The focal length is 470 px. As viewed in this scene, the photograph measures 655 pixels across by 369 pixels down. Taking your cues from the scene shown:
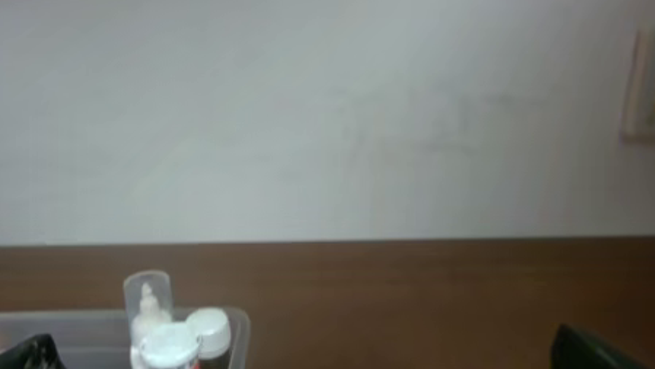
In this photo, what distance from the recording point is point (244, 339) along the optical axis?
0.318 meters

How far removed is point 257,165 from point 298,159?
0.056m

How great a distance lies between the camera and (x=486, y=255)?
0.608 meters

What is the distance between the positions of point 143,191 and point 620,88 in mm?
617

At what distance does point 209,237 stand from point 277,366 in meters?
0.281

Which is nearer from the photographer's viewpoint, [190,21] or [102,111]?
[190,21]

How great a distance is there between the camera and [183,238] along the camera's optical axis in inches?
26.35

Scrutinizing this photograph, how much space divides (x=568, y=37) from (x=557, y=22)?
21 millimetres

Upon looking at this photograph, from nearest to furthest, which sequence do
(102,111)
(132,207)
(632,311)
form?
(632,311), (102,111), (132,207)

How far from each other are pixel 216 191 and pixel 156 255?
0.403 feet

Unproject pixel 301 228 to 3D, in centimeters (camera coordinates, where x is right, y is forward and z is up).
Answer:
(-3.8, 65.7, -6.1)

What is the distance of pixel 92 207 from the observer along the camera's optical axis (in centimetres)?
65.8

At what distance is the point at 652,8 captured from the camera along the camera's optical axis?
21.70 inches

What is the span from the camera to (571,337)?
9.2 centimetres

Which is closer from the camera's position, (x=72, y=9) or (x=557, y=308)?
(x=557, y=308)

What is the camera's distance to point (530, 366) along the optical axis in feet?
1.397

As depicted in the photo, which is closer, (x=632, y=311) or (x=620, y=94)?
(x=632, y=311)

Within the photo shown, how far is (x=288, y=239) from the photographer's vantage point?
66.4 cm

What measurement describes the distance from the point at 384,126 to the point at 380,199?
0.099 meters

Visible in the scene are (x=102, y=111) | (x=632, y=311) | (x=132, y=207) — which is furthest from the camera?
(x=132, y=207)

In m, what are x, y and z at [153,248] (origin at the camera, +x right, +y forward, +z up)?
(-0.249, 0.659, -0.092)

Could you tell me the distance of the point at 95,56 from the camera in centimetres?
58.3

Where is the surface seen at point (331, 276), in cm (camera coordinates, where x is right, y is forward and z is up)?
(0.4, 57.7, -11.1)
